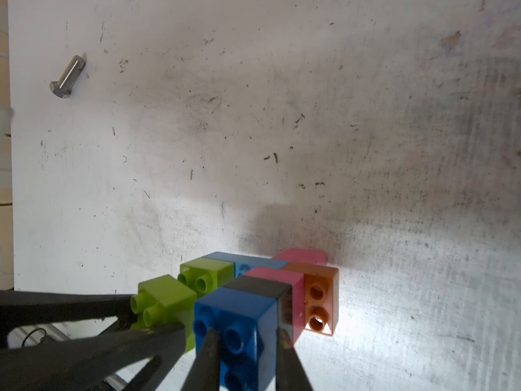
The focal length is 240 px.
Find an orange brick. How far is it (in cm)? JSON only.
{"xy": [320, 275], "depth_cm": 13.8}
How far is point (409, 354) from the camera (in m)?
0.165
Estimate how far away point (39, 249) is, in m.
0.431
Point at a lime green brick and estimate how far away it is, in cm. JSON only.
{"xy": [163, 302], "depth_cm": 13.4}
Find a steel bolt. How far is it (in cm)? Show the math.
Position in the image: (61, 86)
Endpoints: (56, 95), (77, 55)
Size in the image = √((77 - 56)² + (95 - 55)²) = 45 px
Actual size ≈ 6.4 cm
Depth = focal length · actual size / size in the image = 240 · 6.4 / 45 = 34.1 cm
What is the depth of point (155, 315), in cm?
13.1
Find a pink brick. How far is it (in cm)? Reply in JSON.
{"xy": [289, 277], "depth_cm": 13.2}
